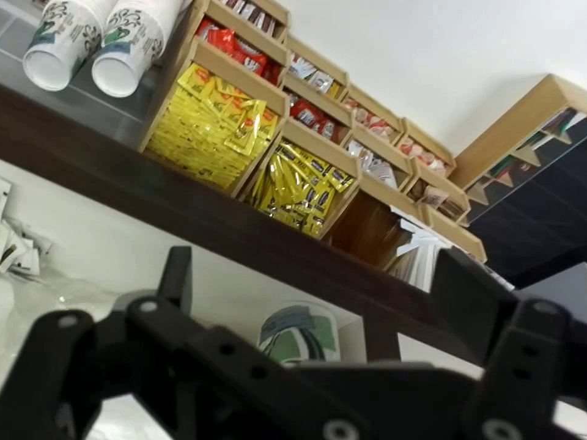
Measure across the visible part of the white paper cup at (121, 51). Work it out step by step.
Actual size ≈ 6.6 cm
Edge pixels: (103, 45), (151, 62)
Apparent size = sqrt((151 - 103)^2 + (62 - 45)^2) = 51 px
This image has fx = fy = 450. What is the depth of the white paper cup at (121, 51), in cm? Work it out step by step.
Distance = focal length * actual size / apparent size = 450 * 6.6 / 51 = 58.2 cm
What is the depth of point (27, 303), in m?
0.33
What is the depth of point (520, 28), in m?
0.81
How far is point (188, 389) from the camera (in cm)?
9.6
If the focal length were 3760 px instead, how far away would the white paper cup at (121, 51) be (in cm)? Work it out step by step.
Distance = focal length * actual size / apparent size = 3760 * 6.6 / 51 = 486.6 cm
